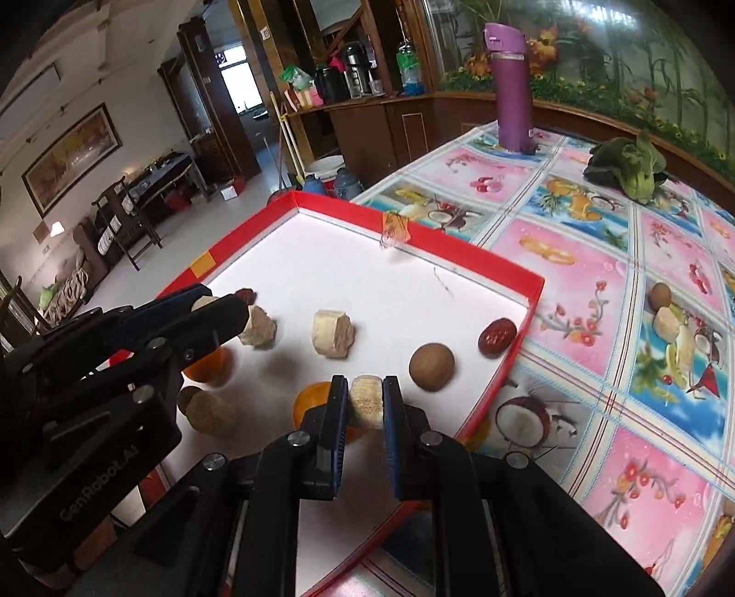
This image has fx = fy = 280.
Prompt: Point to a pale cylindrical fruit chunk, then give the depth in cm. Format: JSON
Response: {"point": [366, 401], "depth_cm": 11.1}

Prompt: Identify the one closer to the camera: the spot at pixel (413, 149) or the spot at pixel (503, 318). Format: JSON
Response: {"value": "spot at pixel (503, 318)"}

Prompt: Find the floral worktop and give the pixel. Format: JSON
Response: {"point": [574, 257]}

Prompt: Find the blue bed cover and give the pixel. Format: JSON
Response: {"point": null}

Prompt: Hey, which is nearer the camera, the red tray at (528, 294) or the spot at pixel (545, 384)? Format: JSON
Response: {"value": "spot at pixel (545, 384)"}

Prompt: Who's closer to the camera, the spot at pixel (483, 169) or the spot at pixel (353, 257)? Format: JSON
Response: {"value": "spot at pixel (353, 257)"}

